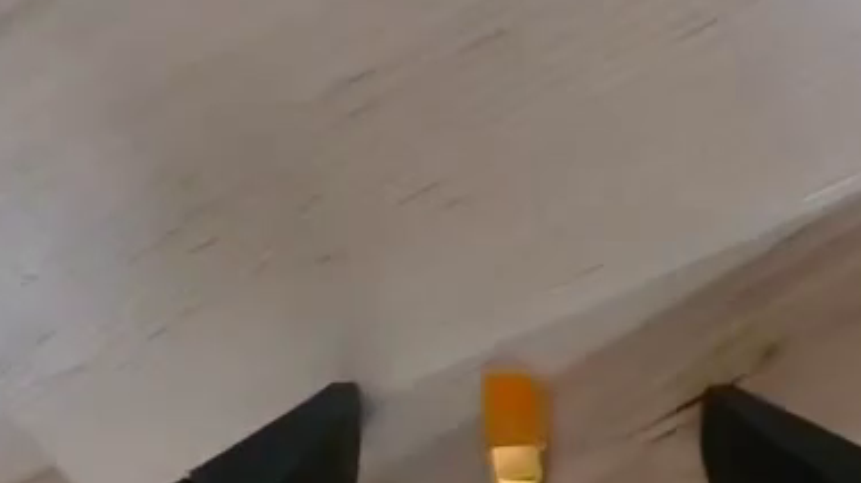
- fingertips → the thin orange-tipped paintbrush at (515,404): 0.2 in
